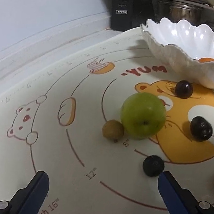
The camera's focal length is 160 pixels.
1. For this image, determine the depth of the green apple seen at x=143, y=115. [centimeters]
~14.8 centimeters
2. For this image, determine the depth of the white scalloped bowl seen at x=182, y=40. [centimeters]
~35.1 centimeters
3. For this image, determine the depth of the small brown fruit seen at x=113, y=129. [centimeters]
~16.2 centimeters
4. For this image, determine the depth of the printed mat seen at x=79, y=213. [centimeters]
~11.6 centimeters
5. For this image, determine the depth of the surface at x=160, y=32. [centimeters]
~33.3 centimeters
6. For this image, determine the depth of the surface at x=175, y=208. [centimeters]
~7.3 centimeters
